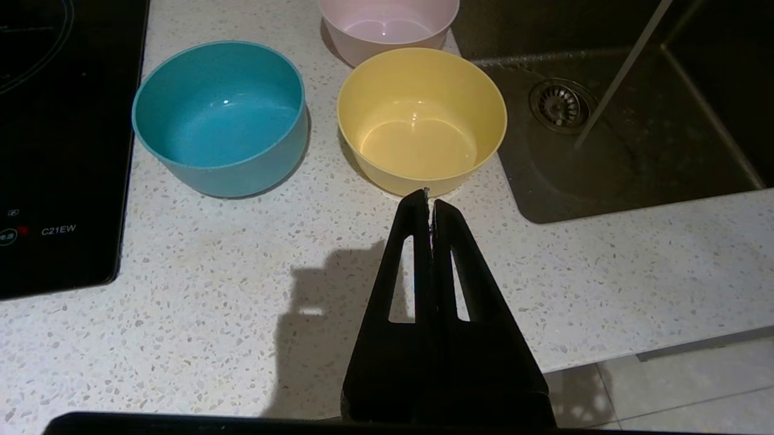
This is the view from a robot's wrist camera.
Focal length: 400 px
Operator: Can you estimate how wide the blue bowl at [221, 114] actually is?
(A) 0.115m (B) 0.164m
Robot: A
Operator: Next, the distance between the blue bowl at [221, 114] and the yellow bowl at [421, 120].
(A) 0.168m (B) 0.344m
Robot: A
